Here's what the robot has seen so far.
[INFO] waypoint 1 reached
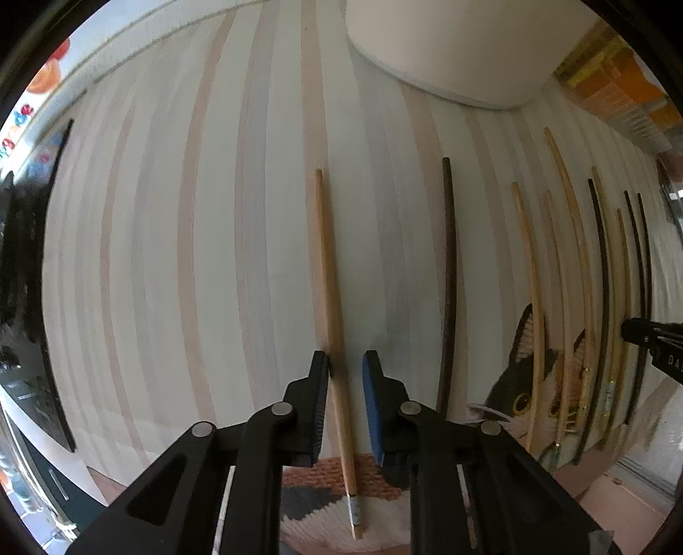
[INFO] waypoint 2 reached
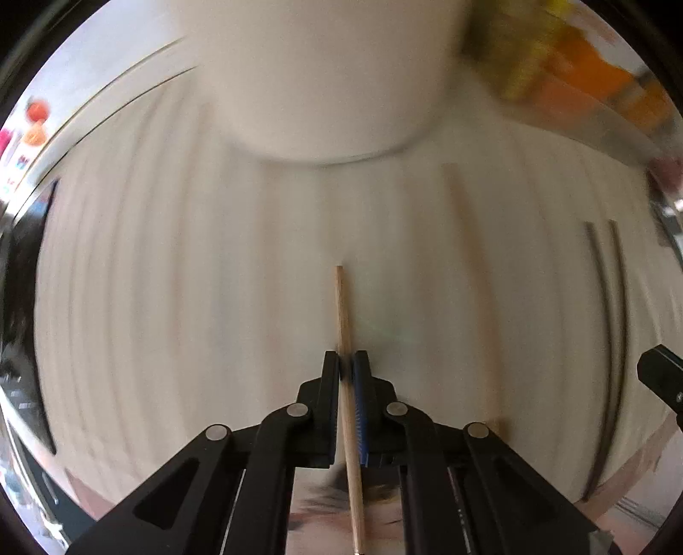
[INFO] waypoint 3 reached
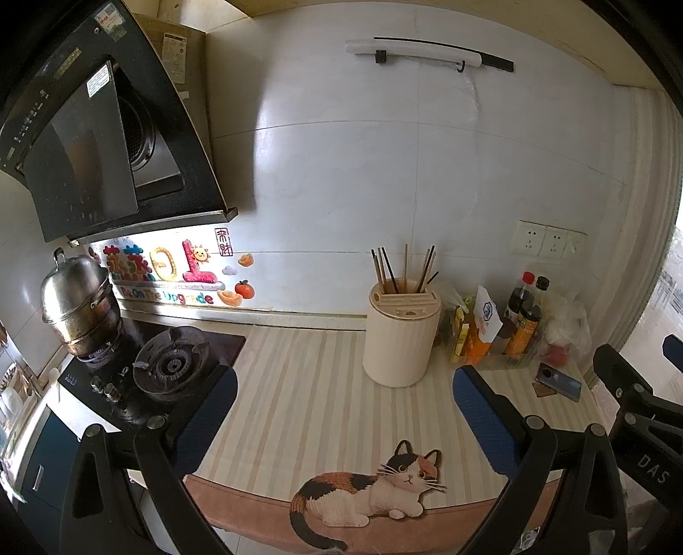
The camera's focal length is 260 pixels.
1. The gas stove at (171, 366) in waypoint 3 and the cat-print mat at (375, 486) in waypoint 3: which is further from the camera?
the gas stove
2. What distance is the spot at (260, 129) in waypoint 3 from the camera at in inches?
around 17.5 inches
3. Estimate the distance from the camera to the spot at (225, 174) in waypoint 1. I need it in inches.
around 4.5 inches
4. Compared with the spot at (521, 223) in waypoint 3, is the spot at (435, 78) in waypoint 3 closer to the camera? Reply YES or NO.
YES
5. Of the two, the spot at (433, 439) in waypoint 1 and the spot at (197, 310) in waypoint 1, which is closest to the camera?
the spot at (433, 439) in waypoint 1
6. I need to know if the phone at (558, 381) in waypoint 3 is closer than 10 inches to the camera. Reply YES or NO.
NO
